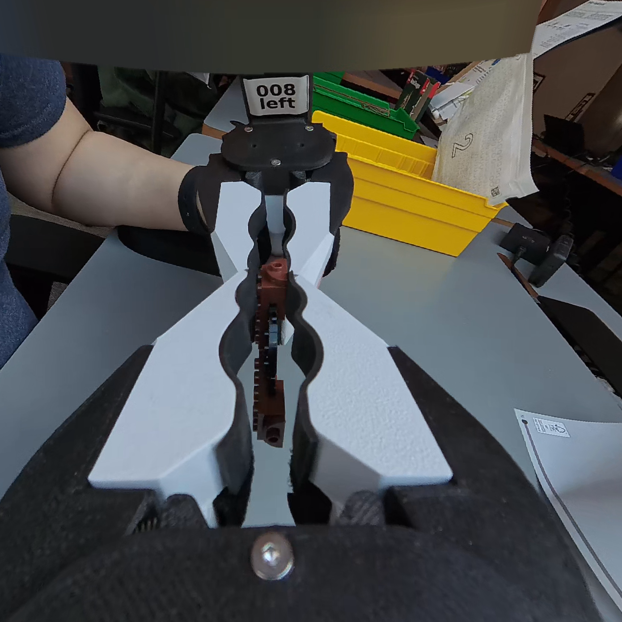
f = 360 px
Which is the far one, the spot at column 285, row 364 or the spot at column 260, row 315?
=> The spot at column 285, row 364.
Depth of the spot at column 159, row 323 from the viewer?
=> About 29.4 cm.
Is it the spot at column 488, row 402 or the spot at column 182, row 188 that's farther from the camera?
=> The spot at column 488, row 402.
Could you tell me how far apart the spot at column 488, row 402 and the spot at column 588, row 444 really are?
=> About 8.1 cm.
